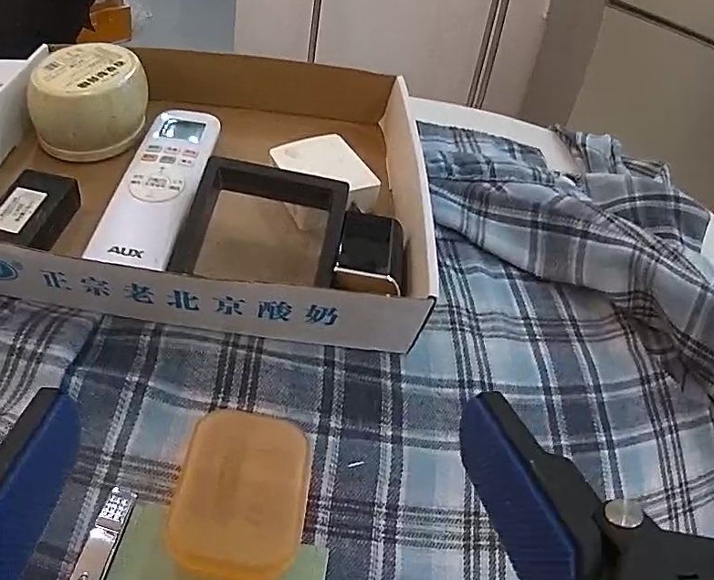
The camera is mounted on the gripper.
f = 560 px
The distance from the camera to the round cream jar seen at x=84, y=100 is 26.0 cm.
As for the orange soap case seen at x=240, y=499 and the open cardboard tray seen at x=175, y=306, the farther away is the open cardboard tray.
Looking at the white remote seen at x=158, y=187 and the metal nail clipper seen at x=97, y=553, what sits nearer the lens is the metal nail clipper.
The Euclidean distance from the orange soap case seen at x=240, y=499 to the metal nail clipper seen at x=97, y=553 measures 5.3 cm.
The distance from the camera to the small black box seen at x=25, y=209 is 23.3 cm.
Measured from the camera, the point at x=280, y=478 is 17.6 cm away.
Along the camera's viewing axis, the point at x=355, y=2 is 149.4 cm out.
